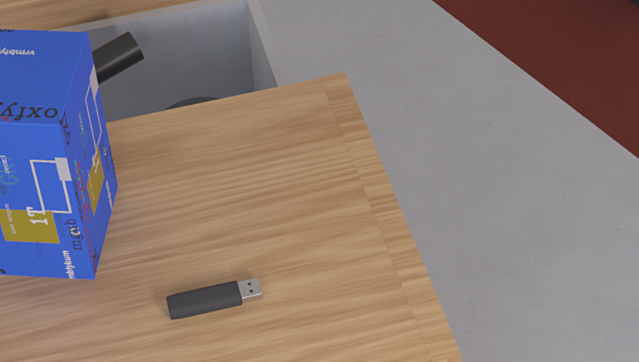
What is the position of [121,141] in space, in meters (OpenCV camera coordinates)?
(-0.122, -0.024, 0.918)

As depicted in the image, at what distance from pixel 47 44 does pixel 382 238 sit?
0.22m

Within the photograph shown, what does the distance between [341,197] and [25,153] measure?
19.9cm

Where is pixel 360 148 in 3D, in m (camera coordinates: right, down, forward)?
(0.025, -0.020, 0.906)

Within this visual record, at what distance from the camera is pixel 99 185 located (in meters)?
0.84

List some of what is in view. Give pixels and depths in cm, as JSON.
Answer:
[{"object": "plug", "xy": [213, 298], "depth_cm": 82.0}]

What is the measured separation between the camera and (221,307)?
821mm

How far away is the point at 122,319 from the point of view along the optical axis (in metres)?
0.82

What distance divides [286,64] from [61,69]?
2.344ft

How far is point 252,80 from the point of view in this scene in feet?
3.73

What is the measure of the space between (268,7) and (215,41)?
1.487 feet

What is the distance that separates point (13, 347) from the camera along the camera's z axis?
0.81m

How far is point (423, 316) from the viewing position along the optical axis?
81.6 cm

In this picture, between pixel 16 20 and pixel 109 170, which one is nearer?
pixel 109 170

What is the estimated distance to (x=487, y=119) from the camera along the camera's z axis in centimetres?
142.3

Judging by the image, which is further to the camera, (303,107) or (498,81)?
(498,81)

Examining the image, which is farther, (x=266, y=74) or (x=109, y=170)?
(x=266, y=74)

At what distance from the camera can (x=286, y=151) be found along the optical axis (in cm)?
90.6
